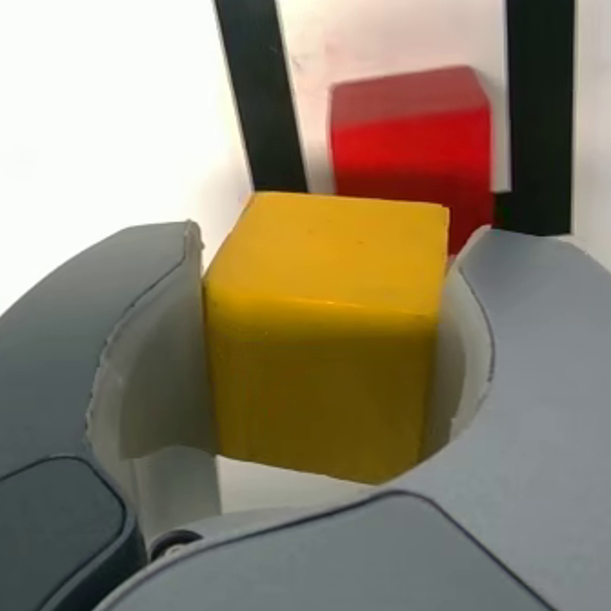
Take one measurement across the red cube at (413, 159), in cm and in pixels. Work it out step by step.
Real size ≈ 3.9 cm
Edges: (331, 159), (491, 159)
Size in pixels = 491 - 331 = 160 px
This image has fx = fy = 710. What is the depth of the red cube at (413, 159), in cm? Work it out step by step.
Depth = focal length · real size / size in pixels = 710 · 3.9 / 160 = 17.3 cm
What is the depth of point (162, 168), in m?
0.24
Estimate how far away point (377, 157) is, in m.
0.18
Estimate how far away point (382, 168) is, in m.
0.18
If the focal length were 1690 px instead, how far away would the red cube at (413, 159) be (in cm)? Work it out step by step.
Depth = focal length · real size / size in pixels = 1690 · 3.9 / 160 = 41.2 cm
